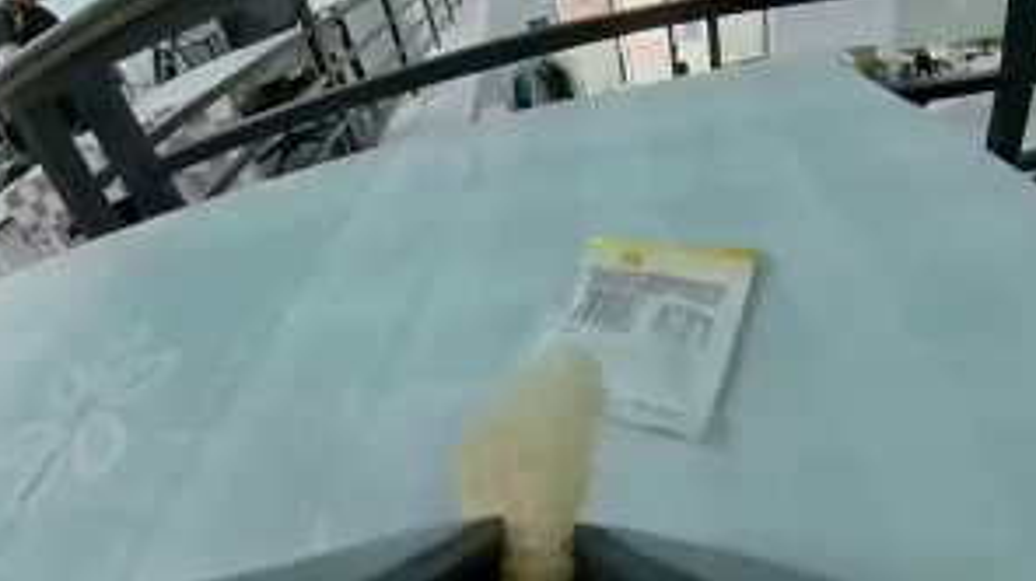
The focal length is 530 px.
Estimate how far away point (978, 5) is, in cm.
387.2
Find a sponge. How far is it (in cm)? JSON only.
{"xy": [530, 519], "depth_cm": 10.2}
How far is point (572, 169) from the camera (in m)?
0.372
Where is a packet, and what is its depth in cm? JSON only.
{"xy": [666, 327], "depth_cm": 22.5}
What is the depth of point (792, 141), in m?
0.336
